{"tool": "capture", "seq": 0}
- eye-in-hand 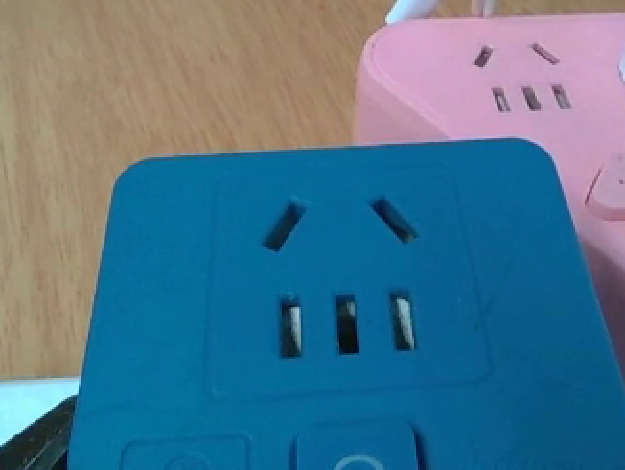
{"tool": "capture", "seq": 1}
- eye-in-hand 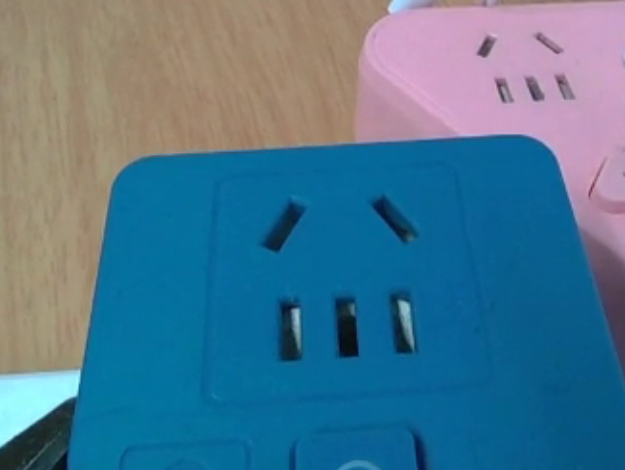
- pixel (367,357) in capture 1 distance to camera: 8.3 cm.
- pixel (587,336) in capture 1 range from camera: 8.3 cm.
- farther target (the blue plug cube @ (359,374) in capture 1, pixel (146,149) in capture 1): Pixel (146,149) in capture 1.
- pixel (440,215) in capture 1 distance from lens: 9.4 cm.
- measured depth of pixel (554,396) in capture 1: 8.0 cm.
